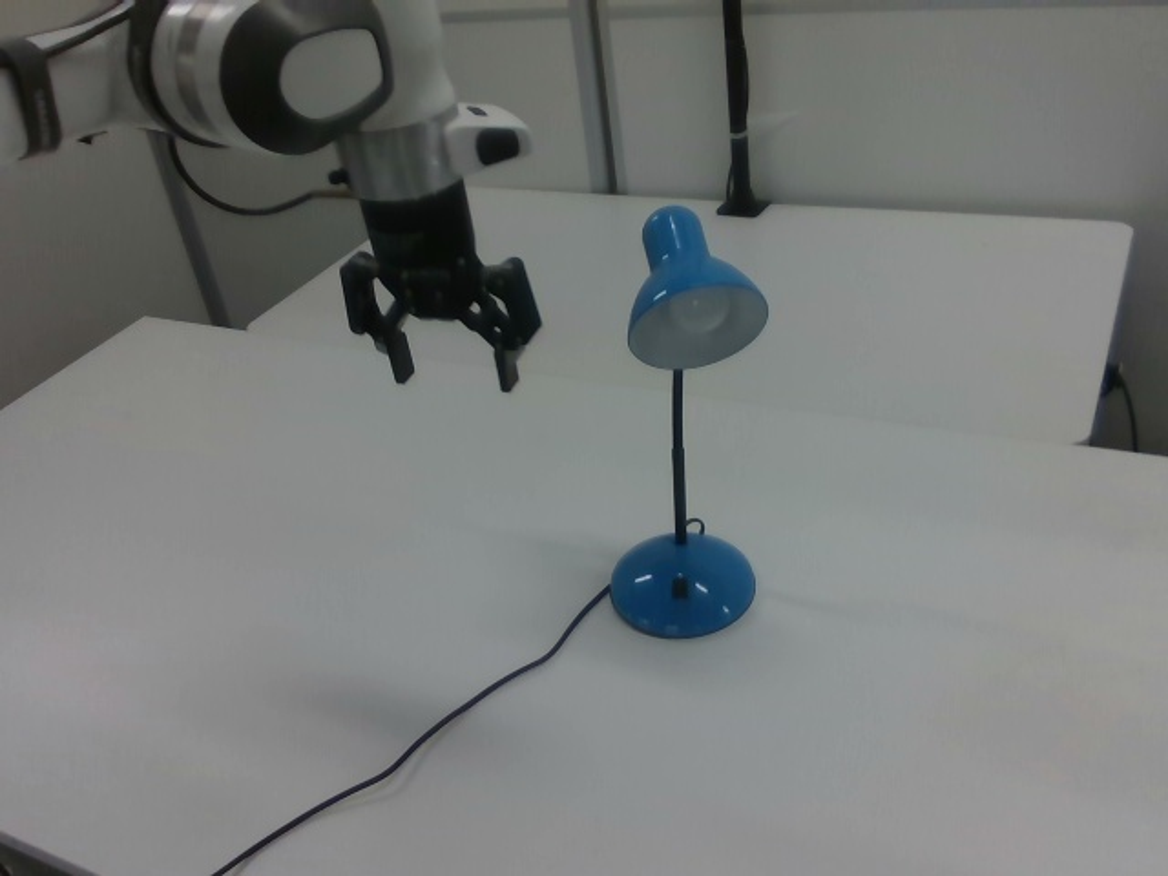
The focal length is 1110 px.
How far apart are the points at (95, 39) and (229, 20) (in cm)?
10.8
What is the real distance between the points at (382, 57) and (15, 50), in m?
0.20
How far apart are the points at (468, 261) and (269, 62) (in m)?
0.21
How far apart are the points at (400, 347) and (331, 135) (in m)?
0.23
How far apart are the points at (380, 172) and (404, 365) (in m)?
0.19
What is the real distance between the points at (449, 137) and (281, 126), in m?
0.13
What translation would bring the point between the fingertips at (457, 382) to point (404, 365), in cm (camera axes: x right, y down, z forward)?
-4.2, -1.3, 0.6
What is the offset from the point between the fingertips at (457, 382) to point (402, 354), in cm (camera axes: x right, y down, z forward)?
-4.3, -2.2, 0.2
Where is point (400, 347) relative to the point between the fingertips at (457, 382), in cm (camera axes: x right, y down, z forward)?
-4.4, -2.7, -0.2
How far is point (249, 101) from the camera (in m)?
0.62
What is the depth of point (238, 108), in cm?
62.5
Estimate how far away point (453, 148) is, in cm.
73.7
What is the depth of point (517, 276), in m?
0.80
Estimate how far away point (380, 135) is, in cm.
71.3
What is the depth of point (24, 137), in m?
0.64
